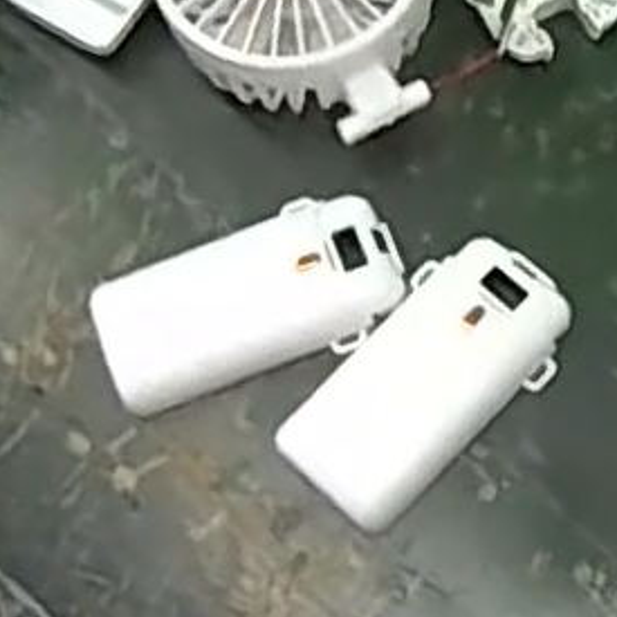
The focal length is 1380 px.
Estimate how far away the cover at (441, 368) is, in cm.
40.9
